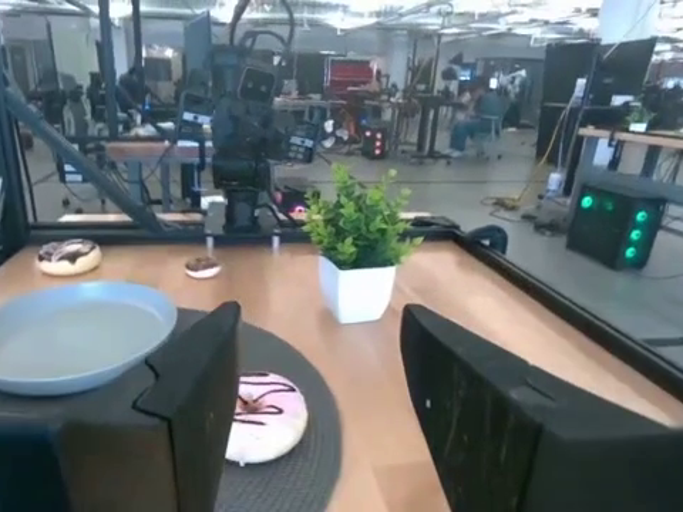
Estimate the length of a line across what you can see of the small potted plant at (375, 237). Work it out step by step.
True size ≈ 9.5 cm
Edges: (319, 250), (406, 230)
Size in pixels = sqrt((406 - 319)^2 + (250 - 230)^2) = 89 px
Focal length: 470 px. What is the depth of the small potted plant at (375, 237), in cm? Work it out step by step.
Distance = focal length * true size / size in pixels = 470 * 9.5 / 89 = 50.2 cm
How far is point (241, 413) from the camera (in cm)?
32.2
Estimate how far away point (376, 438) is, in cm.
34.3
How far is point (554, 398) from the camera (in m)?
0.065
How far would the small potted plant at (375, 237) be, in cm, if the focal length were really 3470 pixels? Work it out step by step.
Distance = focal length * true size / size in pixels = 3470 * 9.5 / 89 = 370.4 cm
